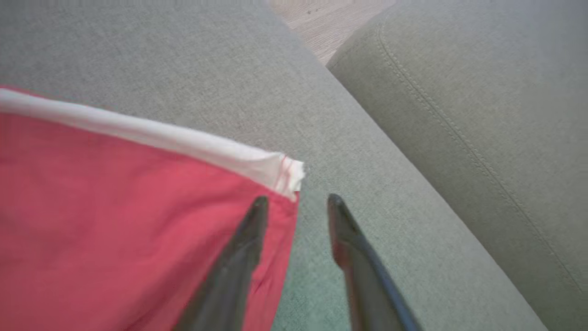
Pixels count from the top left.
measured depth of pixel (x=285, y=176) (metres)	0.147
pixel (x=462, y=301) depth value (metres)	0.164
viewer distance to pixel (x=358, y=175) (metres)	0.176
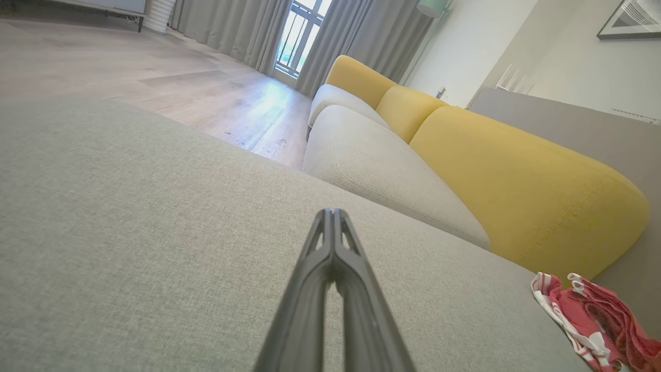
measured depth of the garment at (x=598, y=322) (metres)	0.361
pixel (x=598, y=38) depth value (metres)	1.317
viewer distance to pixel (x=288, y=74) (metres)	3.511
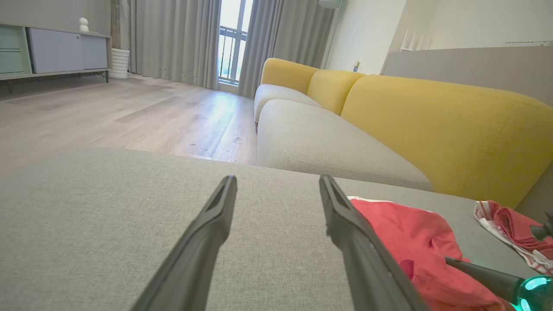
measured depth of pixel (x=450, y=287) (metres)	0.168
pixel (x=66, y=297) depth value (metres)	0.149
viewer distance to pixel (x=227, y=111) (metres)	2.356
